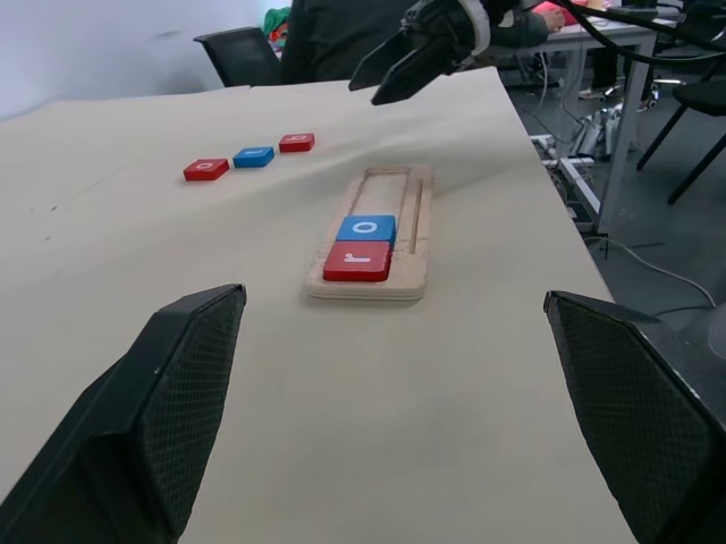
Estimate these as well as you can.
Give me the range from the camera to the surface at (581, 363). It's roughly 8.7 cm from the lens.
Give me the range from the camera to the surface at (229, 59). It's roughly 110.8 cm from the lens.
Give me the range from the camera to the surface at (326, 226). It's roughly 28.8 cm from the lens.
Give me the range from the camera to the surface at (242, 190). It's roughly 35.8 cm from the lens.
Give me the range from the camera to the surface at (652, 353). It's roughly 6.6 cm from the lens.
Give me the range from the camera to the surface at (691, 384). It's roughly 6.1 cm from the lens.
